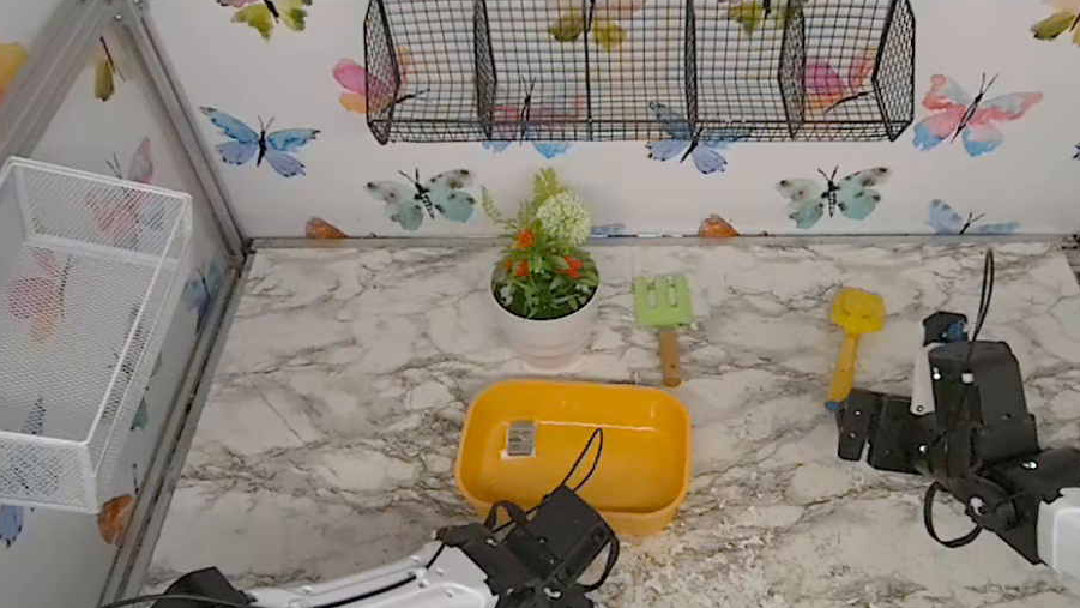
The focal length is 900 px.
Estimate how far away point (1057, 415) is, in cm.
106.2
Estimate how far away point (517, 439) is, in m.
1.022
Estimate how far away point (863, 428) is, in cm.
81.9
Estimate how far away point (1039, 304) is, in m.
1.172
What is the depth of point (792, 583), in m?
0.928
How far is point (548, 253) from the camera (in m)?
0.997
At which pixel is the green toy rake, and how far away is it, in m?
(668, 306), 1.165 m
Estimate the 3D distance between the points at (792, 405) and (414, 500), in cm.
44.9
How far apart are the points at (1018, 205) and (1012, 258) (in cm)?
7.5
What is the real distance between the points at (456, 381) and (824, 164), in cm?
55.5
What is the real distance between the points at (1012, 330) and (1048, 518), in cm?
58.8
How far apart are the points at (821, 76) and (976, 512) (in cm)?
56.5
